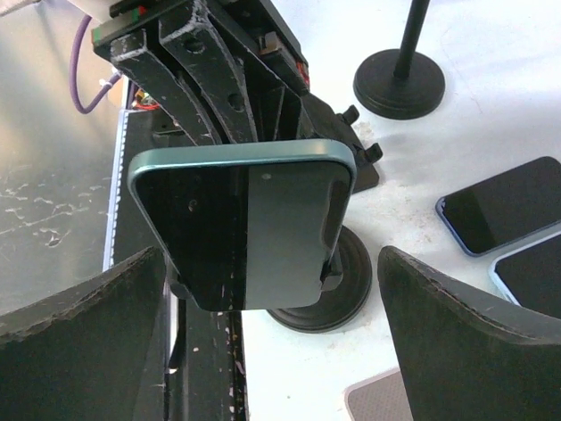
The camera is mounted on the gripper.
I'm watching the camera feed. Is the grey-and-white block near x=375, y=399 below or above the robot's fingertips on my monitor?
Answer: below
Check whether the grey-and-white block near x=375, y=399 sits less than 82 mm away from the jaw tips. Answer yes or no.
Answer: no
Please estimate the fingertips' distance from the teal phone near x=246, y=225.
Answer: 1.6 cm
